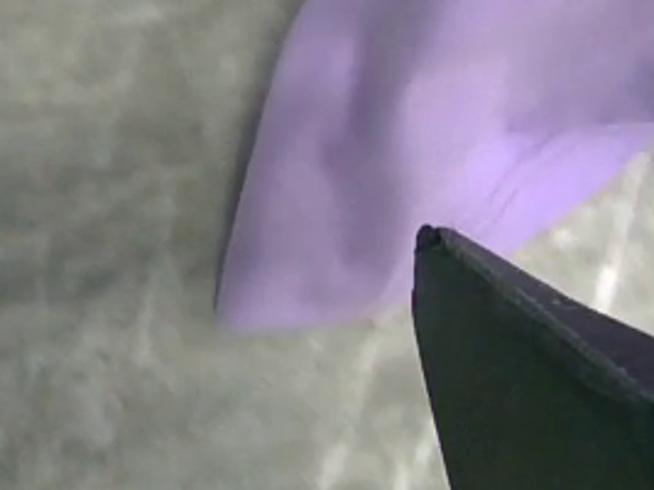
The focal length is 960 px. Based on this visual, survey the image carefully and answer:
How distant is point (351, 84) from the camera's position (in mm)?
231

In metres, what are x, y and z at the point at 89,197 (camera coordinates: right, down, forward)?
(-0.059, -0.012, 0.233)

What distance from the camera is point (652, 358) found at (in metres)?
0.10

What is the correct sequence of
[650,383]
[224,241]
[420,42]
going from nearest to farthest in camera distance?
[650,383] → [420,42] → [224,241]

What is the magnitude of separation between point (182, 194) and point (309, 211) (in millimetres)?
34

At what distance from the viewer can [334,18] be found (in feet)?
0.76

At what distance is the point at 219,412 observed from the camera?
0.26m

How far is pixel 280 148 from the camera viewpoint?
0.771ft

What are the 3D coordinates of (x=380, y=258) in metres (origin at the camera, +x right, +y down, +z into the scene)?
(0.013, 0.003, 0.244)

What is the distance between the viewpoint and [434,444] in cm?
30.3

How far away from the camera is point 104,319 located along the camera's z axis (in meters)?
0.24

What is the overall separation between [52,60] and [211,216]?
2.33 inches

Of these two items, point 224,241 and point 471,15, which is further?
point 224,241

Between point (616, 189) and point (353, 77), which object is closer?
point (353, 77)

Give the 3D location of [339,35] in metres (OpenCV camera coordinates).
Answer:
(0.003, -0.050, 0.230)

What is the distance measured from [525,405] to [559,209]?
210mm

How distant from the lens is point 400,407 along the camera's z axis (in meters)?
0.29

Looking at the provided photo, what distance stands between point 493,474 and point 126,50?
0.15m

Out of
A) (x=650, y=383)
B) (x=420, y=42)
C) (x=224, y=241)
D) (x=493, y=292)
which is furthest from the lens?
(x=224, y=241)

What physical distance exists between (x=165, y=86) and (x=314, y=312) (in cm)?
7.1

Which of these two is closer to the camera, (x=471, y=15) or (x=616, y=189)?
(x=471, y=15)

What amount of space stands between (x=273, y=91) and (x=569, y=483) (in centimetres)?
15.3

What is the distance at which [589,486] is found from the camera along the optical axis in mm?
95
